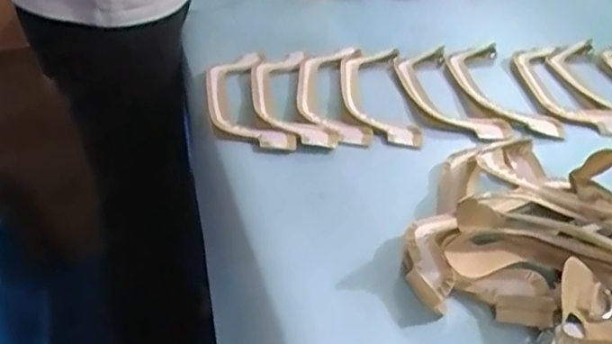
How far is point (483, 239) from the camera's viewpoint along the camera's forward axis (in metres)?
0.464

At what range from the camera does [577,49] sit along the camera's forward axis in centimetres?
87.9

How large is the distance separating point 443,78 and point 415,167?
0.230 m

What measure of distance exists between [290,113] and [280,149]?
0.096 m

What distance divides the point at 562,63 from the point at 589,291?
1.671 ft

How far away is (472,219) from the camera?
44.6cm

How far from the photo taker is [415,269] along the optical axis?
1.496ft

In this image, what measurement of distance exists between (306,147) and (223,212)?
108 mm

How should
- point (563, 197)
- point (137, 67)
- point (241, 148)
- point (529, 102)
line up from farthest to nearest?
point (137, 67)
point (529, 102)
point (241, 148)
point (563, 197)

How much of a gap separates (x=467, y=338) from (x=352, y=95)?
0.401m

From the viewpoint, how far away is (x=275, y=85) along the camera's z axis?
78.9cm

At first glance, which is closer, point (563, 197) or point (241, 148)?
point (563, 197)

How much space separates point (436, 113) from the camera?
0.716 metres

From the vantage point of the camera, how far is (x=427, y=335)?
1.412 ft

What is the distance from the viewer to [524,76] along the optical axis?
0.815 m

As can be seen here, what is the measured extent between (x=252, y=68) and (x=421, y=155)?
0.923 feet

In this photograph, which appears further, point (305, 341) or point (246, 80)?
point (246, 80)

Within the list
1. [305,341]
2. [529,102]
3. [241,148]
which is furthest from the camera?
[529,102]

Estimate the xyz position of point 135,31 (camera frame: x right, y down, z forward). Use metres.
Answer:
(-0.231, -0.191, 0.835)

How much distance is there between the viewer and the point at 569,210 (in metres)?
0.518

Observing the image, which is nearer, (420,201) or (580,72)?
(420,201)

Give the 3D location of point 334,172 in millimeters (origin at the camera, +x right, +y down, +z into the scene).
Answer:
(28, 0, 609)

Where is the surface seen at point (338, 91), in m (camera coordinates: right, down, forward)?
(0.041, -0.101, 0.771)
